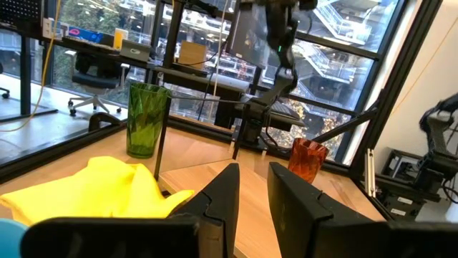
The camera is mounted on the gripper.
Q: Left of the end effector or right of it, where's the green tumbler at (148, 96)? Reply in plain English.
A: Left for the green tumbler at (148, 96).
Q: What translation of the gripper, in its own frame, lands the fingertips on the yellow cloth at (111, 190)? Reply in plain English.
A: The fingertips will meet the yellow cloth at (111, 190) after a gripper-frame move of 18.0 centimetres left, 13.6 centimetres down and 18.3 centimetres forward.
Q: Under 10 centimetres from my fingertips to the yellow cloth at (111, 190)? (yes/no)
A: No
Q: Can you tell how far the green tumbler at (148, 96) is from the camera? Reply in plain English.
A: Maybe 46.1 centimetres.
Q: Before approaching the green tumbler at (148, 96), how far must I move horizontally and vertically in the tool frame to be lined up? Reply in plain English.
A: Move the gripper 17.6 centimetres left and 3.7 centimetres down.
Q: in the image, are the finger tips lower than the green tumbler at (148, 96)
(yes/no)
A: Yes.
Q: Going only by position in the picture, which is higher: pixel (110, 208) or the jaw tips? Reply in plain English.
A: In the picture, the jaw tips appear higher than pixel (110, 208).
